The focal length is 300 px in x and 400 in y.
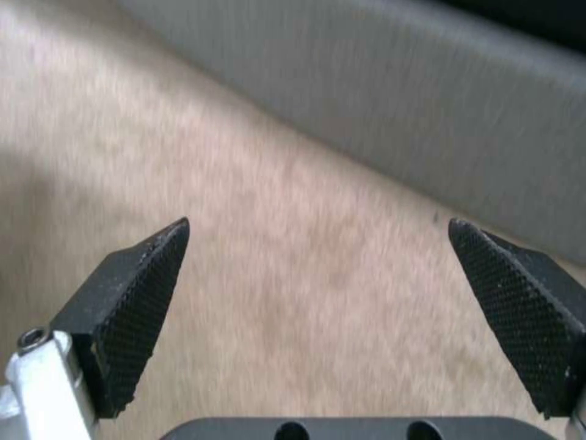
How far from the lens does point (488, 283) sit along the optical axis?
0.320ft

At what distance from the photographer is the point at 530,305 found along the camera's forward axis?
8.0cm

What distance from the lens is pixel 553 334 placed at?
0.073 metres

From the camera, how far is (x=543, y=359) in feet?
0.251

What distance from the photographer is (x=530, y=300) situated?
0.080 metres
